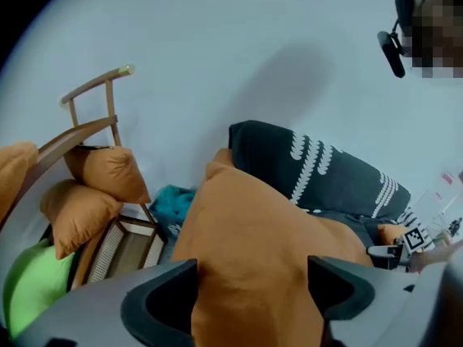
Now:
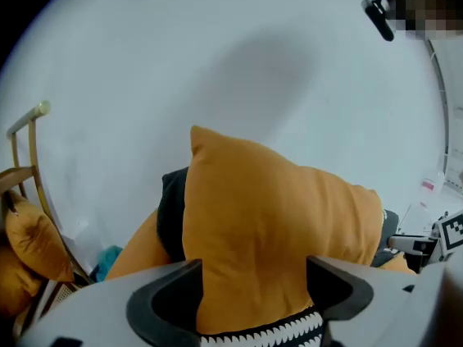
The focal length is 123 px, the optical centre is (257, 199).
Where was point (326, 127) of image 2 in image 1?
[350, 100]
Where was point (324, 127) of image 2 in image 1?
[348, 100]
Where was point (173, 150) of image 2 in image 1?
[238, 107]
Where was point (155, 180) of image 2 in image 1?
[222, 128]
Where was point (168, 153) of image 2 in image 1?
[234, 109]
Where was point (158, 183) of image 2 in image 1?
[224, 130]
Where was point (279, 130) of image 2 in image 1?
[314, 100]
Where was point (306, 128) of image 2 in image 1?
[334, 100]
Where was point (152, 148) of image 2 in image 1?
[222, 105]
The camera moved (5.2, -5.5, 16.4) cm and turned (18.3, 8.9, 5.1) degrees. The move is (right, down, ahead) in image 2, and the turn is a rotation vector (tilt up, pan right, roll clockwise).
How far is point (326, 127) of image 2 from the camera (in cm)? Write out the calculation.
Match in image 1: (350, 100)
Lens distortion: too large to triangulate
Depth by eye ≈ 29.6 cm
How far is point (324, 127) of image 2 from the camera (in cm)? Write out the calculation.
Match in image 1: (348, 100)
Lens distortion: too large to triangulate
Depth by eye ≈ 29.5 cm
